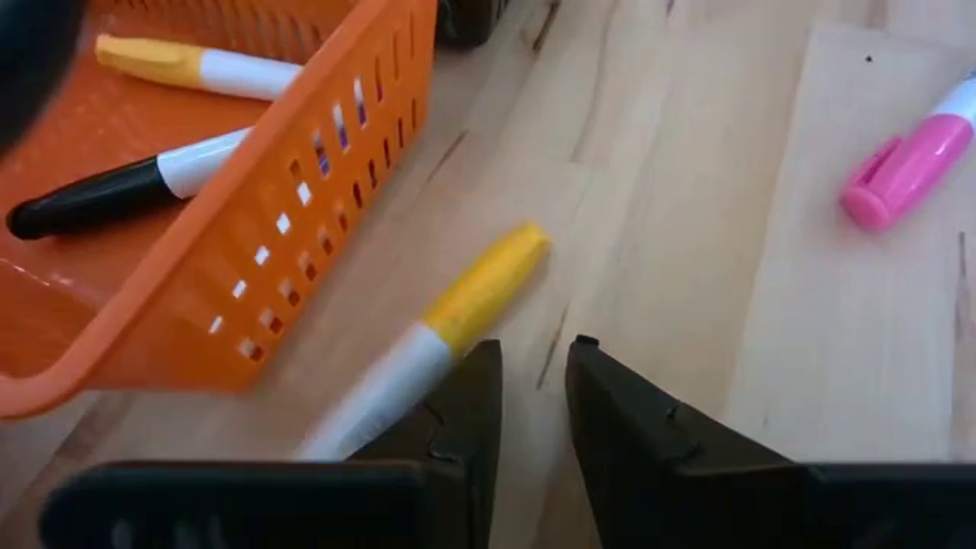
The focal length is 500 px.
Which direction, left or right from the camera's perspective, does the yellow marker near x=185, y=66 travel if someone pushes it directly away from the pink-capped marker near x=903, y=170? Left
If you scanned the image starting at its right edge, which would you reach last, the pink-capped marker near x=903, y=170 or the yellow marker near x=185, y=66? The yellow marker
